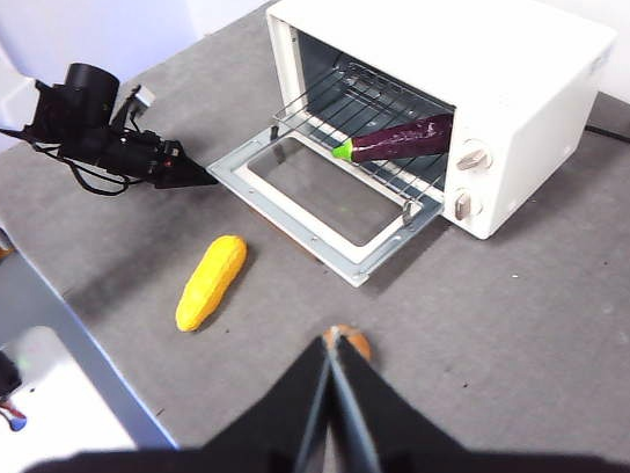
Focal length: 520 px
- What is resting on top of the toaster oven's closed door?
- Its door is open, not closed.
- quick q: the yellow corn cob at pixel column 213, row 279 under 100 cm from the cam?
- Yep.
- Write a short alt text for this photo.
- An eggplant lies on the rack of an open white toaster oven, with a yellow corn cob on the grey surface nearby.
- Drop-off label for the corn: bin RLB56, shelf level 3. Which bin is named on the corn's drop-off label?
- The label names bin RLB56.
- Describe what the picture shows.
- A gripper looks down on a grey surface with an open white toaster oven holding an eggplant, a yellow corn cob, a round orange-brown object, and a black robotic device at the left.
